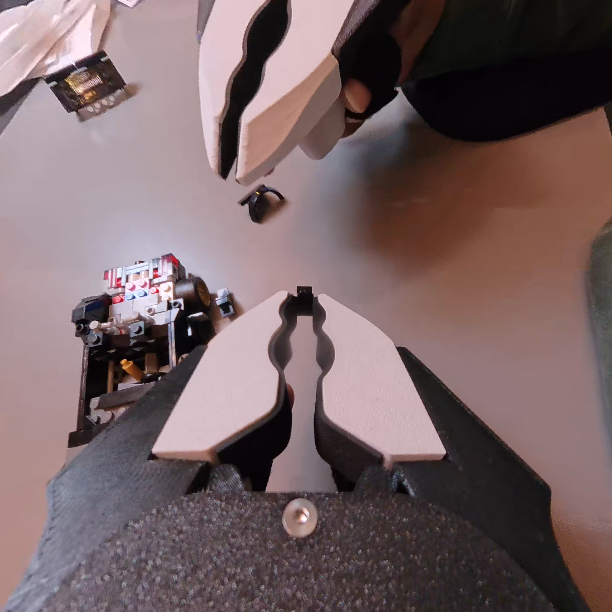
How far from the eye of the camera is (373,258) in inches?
7.94

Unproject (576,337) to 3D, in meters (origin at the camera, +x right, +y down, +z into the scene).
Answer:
(0.154, 0.018, 0.164)

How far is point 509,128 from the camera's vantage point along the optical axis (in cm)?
22.4

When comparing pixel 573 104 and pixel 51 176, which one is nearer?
pixel 573 104

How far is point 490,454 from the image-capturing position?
0.204 feet

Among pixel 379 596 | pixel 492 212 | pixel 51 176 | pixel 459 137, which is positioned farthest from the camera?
pixel 51 176

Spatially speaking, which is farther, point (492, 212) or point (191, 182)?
point (191, 182)

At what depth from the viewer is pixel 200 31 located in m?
0.128

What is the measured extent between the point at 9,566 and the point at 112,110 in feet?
1.254

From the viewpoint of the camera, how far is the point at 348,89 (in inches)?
5.22

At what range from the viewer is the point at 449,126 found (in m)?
0.232

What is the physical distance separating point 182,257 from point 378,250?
0.146 meters

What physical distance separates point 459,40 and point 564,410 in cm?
22.8

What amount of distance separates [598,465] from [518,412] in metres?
0.039

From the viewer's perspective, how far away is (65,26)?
357mm

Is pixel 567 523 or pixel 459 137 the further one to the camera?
pixel 459 137

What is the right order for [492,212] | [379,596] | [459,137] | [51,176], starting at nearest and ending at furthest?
[379,596]
[492,212]
[459,137]
[51,176]

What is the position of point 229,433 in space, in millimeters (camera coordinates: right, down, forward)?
(-18, 30, 65)

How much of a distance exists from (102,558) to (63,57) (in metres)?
0.518

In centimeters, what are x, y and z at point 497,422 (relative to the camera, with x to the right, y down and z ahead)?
(10.2, 6.2, 15.1)

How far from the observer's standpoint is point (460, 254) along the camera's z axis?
194 mm

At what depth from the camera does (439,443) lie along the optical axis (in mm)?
64

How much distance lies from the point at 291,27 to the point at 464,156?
0.169 metres
